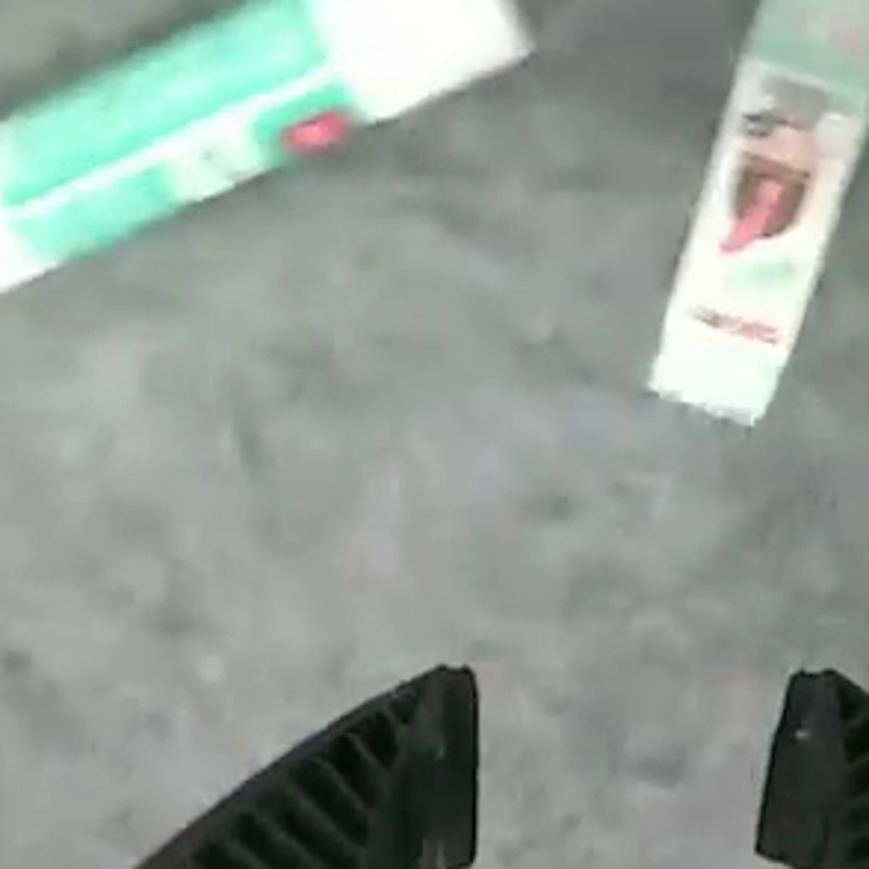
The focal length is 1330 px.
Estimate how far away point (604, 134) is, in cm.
18.4
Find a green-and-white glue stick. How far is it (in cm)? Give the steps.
Location: (403, 16)
Edges: (172, 39), (237, 181)
Apparent span = √((237 - 172)² + (181 - 39)²) = 156 px
Actual span ≈ 2.0 cm
Depth = focal length · actual span / apparent span = 1330 · 2.0 / 156 = 17.1 cm
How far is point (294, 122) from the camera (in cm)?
17.2
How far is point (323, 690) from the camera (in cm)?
20.8
